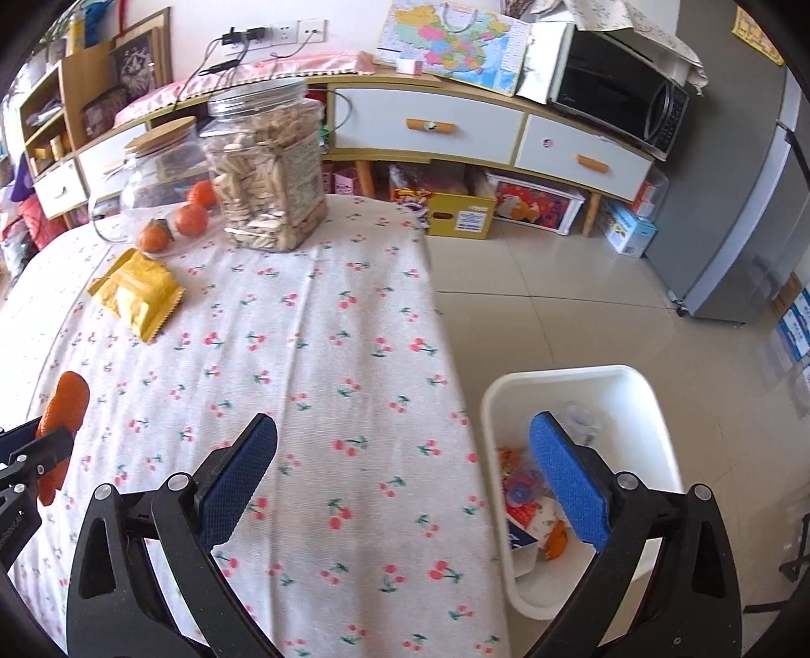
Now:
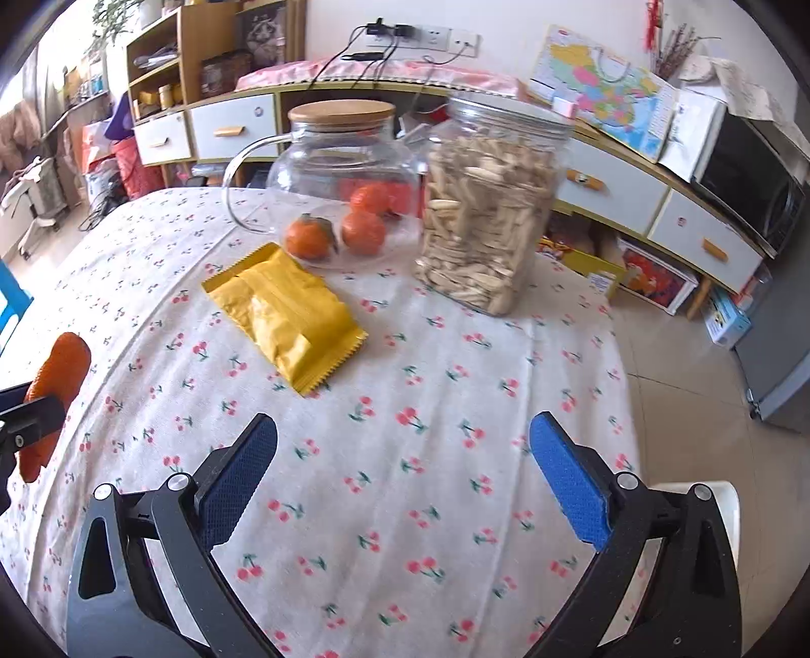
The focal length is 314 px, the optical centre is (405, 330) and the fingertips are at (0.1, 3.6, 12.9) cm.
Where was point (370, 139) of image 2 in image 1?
[181, 148]
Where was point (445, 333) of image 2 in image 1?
[243, 274]
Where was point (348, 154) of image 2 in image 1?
[169, 164]
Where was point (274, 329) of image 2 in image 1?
[130, 305]
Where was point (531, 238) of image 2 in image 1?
[283, 179]
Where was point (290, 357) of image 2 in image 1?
[139, 319]
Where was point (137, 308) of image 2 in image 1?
[52, 327]
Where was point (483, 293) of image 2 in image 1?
[269, 235]
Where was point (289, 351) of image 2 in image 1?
[138, 315]
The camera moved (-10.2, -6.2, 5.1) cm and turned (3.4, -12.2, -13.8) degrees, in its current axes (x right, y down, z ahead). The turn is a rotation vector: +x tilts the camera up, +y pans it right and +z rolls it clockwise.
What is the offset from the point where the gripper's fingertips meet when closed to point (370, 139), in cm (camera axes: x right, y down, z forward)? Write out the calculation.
Match in image 1: (181, 148)
Lens distortion: too large to triangulate
Estimated depth ≈ 20.2 cm
Right of the camera ≈ -2.6 cm
Down from the camera ≈ -14.3 cm
Offset = (right, down, depth) - fingertips = (-2.6, -14.3, 20.2) - (0.1, 3.6, 12.9) = (-2.7, -17.9, 7.3) cm
Between the fingers? no
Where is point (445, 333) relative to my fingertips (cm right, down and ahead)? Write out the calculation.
Match in image 1: (243, 274)
Lens distortion: too large to triangulate
Estimated depth ≈ 22.2 cm
Right of the camera = (x - centre x) · depth / focal length = (445 - 405) · 22.2 / 314 = 2.8 cm
Down from the camera = (y - centre y) · depth / focal length = (333 - 330) · 22.2 / 314 = 0.2 cm
Offset = (right, down, depth) - fingertips = (2.8, 0.2, 22.2) - (0.1, 3.6, 12.9) = (2.7, -3.4, 9.3) cm
Between the fingers? no
